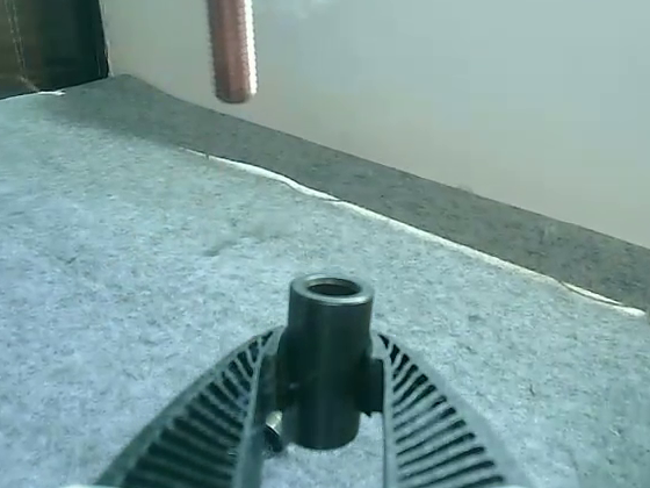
Operator: please estimate depth for the black sleeve at pixel x=325, y=351
1: 6.5 centimetres
2: 11.2 centimetres
3: 3.8 centimetres
Robot: 2
Operator: Looking at this photo, would you say the point at x=120, y=124 is nearer to the camera than the point at x=327, y=367?
1: No
2: Yes
Robot: 1
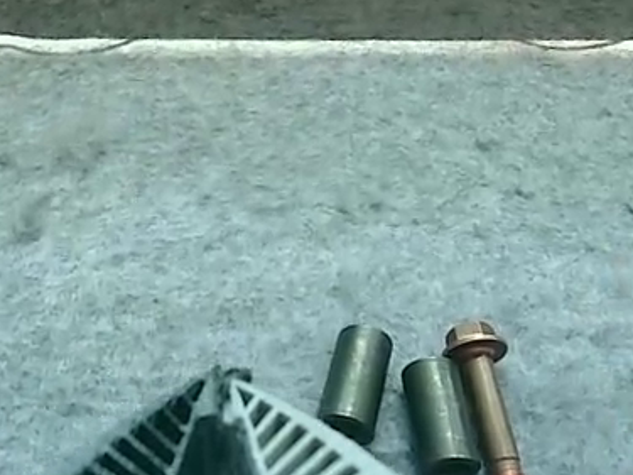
Operator: please estimate depth for the bolt at pixel x=495, y=431
1: 22.6 centimetres
2: 43.5 centimetres
Robot: 1
Operator: Looking at this photo, would you say the point at x=181, y=164 is nearer to the camera than the point at x=286, y=44?
1: No
2: Yes
Robot: 2
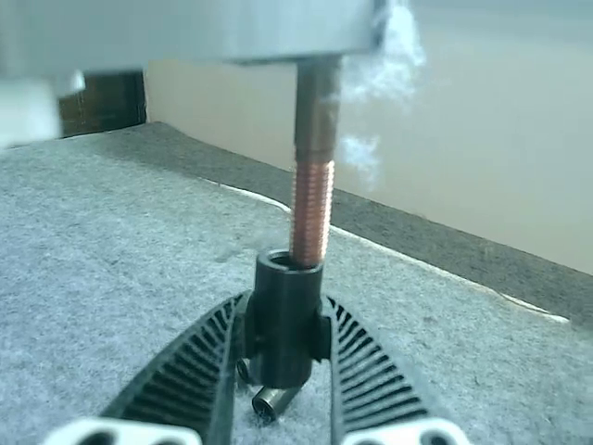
Operator: please estimate depth for the point at x=451, y=175
1: 101.5 centimetres
2: 22.0 centimetres
3: 47.3 centimetres
Robot: 3
Operator: Looking at this photo, would you say the loose tube at pixel x=270, y=404 is nearer to the camera than the point at x=412, y=269?
1: Yes
2: No
Robot: 1
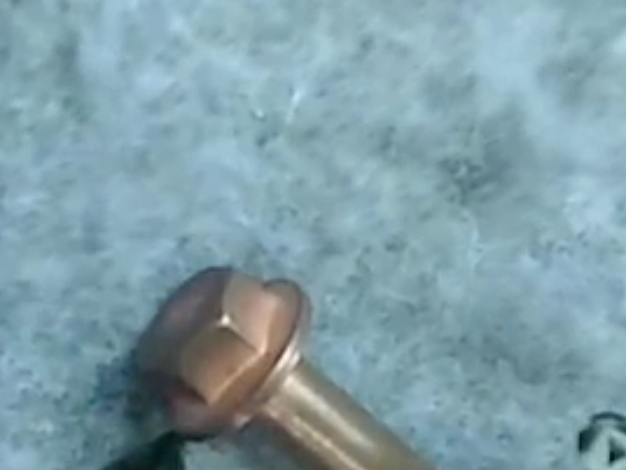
Operator: please estimate depth for the bolt at pixel x=370, y=468
1: 12.2 centimetres
2: 2.9 centimetres
3: 25.0 centimetres
4: 5.9 centimetres
Robot: 1
